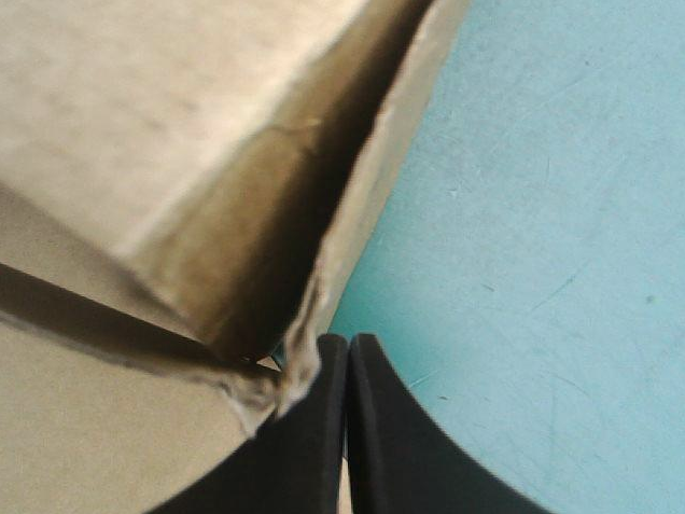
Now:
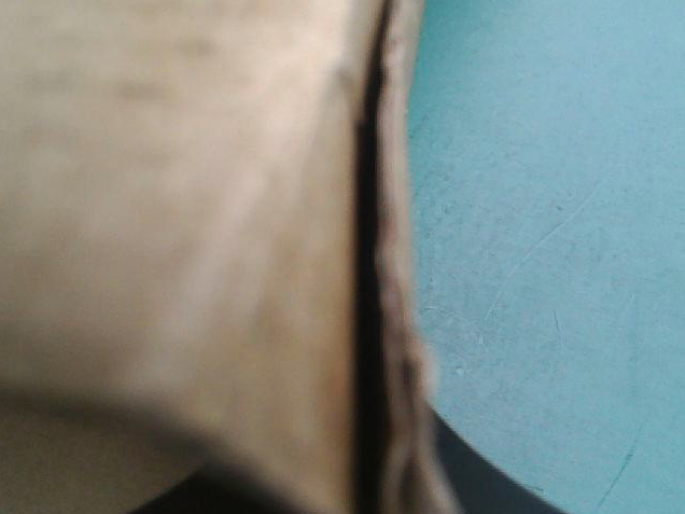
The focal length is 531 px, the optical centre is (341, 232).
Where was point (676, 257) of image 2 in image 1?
[677, 128]
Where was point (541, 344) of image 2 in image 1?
[528, 183]
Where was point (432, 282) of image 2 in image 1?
[450, 114]
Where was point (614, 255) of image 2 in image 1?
[621, 117]
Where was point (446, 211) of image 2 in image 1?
[480, 48]
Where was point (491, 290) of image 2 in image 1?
[500, 130]
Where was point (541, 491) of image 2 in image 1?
[492, 291]
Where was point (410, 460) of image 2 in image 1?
on the gripper
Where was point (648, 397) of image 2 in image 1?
[603, 240]
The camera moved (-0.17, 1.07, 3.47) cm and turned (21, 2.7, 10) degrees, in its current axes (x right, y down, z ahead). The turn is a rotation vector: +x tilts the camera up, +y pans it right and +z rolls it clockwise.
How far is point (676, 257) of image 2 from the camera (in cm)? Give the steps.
Same point in image 1: (677, 128)
Lens distortion: small
Without the rotation = (677, 128) rotated by (-21, -2.7, -10) degrees = (631, 272)
Shift in x = 631 - 676 = -45 px
Pixels from centre = 631 - 341 = 290 px
Depth = (focal length · move right - pixels from centre · move ahead) / shift = (531 · (-0.17) - 290 · 3.47) / (-45) = (-90.27 - 1006.3) / (-45) = -1096.57 / (-45) = 24.4 cm
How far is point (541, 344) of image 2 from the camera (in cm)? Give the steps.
Same point in image 1: (528, 183)
Lens distortion: small
Without the rotation = (528, 183) rotated by (-21, -2.7, -10) degrees = (510, 349)
Shift in x = 510 - 541 = -31 px
Pixels from centre = 510 - 341 = 169 px
Depth = (focal length · move right - pixels from centre · move ahead) / shift = (531 · (-0.17) - 169 · 3.47) / (-31) = (-90.27 - 586.43) / (-31) = -676.7 / (-31) = 21.8 cm
